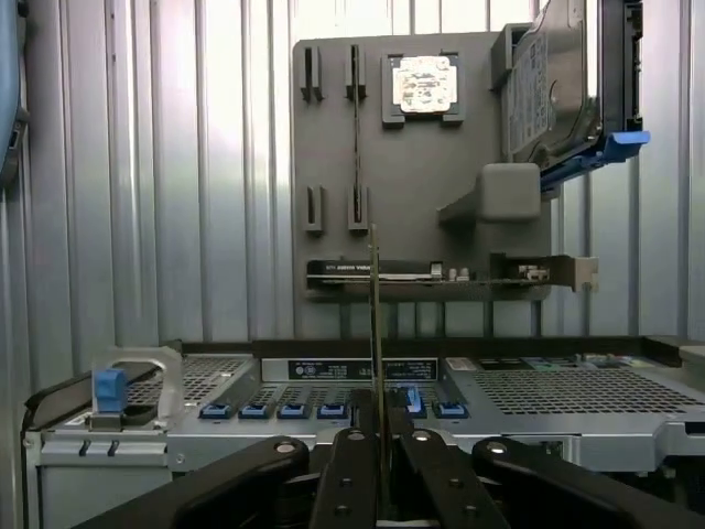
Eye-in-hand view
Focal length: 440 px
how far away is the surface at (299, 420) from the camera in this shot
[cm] 23.0
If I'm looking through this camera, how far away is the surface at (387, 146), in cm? 35.0
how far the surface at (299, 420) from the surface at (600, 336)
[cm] 25.9
